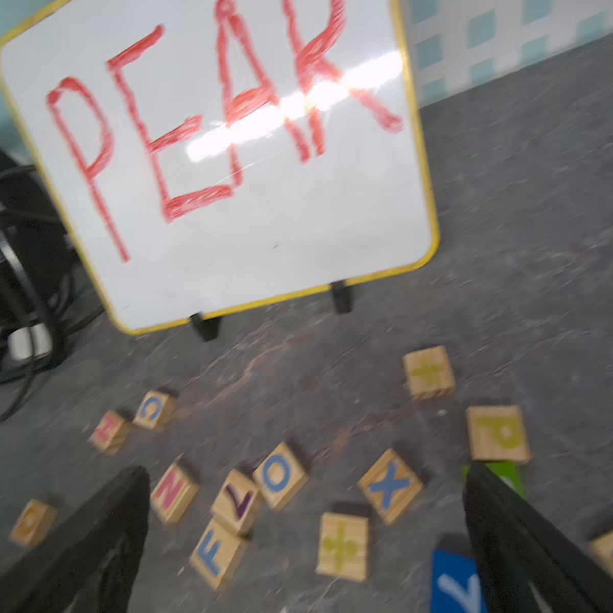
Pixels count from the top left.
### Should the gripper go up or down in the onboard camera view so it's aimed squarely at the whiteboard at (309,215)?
Up.

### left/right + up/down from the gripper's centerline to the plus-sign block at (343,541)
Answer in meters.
0.022 metres right, then 0.136 metres down.

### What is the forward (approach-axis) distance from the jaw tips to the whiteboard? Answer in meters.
0.235 metres.

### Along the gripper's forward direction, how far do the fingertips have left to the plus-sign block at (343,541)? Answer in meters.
0.066 metres.

